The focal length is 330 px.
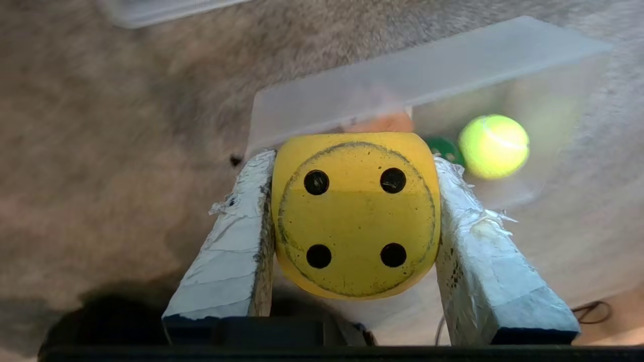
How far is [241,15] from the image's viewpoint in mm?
241

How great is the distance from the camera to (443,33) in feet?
0.932

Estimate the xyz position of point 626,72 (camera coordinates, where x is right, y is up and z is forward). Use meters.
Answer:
(0.349, 0.131, 0.370)

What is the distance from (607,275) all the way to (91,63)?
1.181m

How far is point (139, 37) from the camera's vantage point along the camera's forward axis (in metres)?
0.237

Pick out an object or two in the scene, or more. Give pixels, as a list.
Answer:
- yellow die (356, 215)

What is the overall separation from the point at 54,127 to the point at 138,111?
0.069m

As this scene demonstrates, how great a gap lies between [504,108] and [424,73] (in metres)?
0.134

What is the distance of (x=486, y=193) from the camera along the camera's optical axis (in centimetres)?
36.3

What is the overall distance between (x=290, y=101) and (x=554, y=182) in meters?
0.448

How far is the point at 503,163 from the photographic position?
326 millimetres

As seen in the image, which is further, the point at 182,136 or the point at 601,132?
the point at 601,132

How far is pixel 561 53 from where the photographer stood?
23.8 cm

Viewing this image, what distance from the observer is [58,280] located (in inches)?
16.02

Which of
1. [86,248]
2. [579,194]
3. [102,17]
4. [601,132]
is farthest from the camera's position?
[579,194]

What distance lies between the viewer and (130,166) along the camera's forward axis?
1.027 ft

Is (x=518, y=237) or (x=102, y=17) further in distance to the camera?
(x=518, y=237)

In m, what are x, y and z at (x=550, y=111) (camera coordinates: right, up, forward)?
(0.201, 0.066, 0.283)
